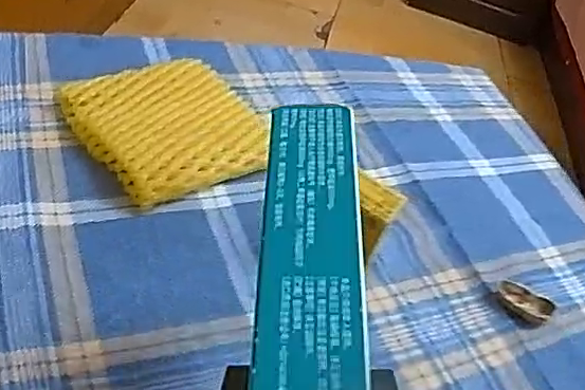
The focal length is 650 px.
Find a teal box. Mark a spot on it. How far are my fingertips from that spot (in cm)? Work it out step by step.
Where the fingertips would meet: pixel (315, 389), depth ≈ 13.1 cm
Teal box: pixel (308, 304), depth ≈ 10.2 cm
Ahead = object depth − fingertip depth = 10.2 − 13.1 = -2.9 cm
Right of the fingertips ≈ -0.1 cm
Down from the fingertips ≈ -2.1 cm
Distance = √(ahead² + right² + down²) = √((-2.9)² + (-0.1)² + (-2.1)²) = 3.6 cm
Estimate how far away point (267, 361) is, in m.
0.095
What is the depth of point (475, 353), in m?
0.248
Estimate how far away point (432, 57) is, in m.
1.671
